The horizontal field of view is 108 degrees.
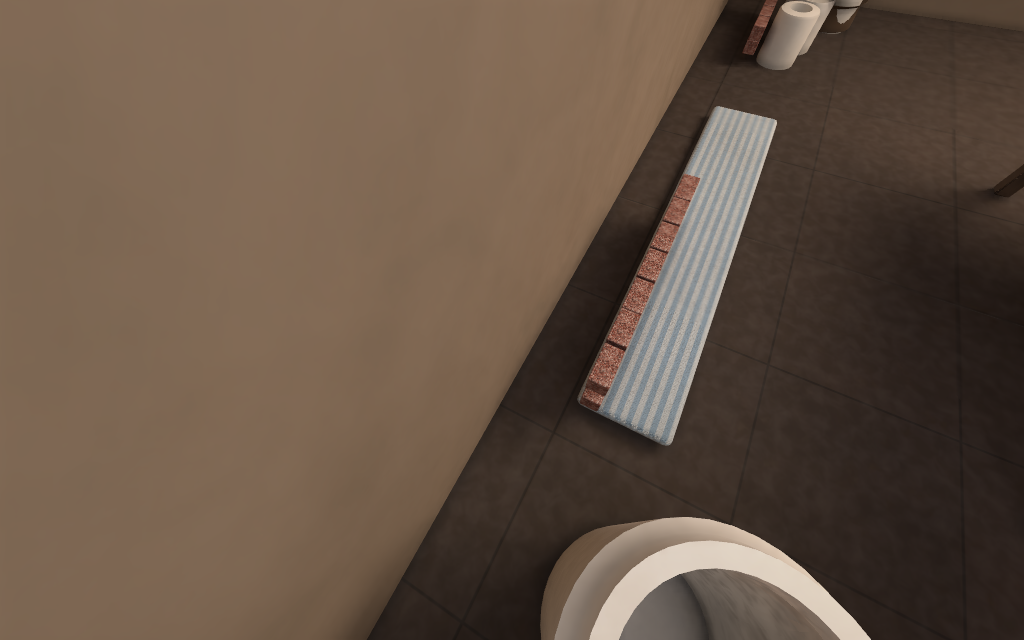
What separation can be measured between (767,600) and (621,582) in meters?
0.307

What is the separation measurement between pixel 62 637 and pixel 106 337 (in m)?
0.217

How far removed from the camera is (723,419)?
1101 millimetres

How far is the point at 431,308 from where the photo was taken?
20.36 inches

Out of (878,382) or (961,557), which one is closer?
(961,557)

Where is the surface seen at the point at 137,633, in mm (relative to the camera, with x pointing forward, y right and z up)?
(299, -296, -248)

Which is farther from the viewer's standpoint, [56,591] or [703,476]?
[703,476]

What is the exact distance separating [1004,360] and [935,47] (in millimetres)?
1955

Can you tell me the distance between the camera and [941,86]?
6.055ft

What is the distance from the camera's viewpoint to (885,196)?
59.24 inches

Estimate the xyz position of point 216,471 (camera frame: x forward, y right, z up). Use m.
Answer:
(0.304, -0.238, -0.122)

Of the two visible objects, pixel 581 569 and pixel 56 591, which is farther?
pixel 581 569

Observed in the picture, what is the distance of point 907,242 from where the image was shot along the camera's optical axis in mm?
1388

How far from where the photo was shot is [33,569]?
21.7 cm

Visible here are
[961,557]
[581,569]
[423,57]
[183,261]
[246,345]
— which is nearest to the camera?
[183,261]

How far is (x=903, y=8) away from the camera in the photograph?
219.1 cm

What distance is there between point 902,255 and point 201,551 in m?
2.013

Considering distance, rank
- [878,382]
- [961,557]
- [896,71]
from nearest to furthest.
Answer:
[961,557]
[878,382]
[896,71]

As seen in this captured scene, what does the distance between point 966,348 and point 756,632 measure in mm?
1201

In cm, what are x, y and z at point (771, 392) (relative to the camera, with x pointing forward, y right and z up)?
(113.4, 77.9, -21.8)

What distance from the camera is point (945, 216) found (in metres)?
1.440

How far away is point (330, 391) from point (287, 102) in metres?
0.267

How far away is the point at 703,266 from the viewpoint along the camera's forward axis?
130.1cm
